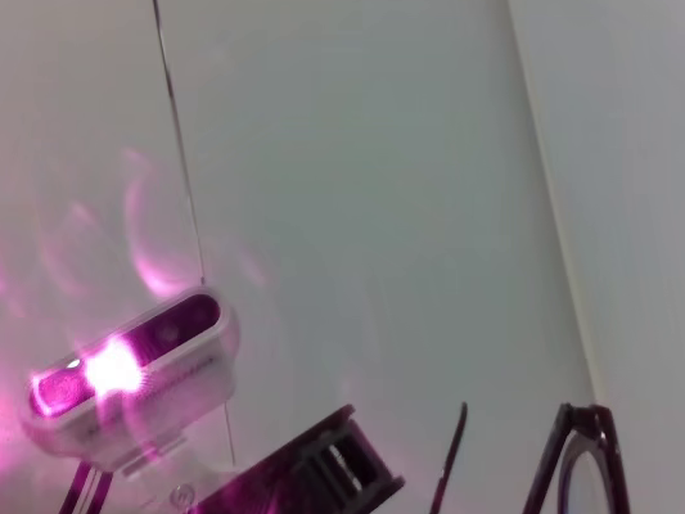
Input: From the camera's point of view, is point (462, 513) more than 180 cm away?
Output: No.
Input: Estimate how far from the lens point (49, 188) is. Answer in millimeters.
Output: ~697 mm.
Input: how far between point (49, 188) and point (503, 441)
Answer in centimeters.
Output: ~48.8 cm.
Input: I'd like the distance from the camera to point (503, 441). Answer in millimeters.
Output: ~772 mm.
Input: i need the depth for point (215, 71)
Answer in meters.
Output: ~0.719 m.
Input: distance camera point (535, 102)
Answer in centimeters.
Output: ~77.0 cm.
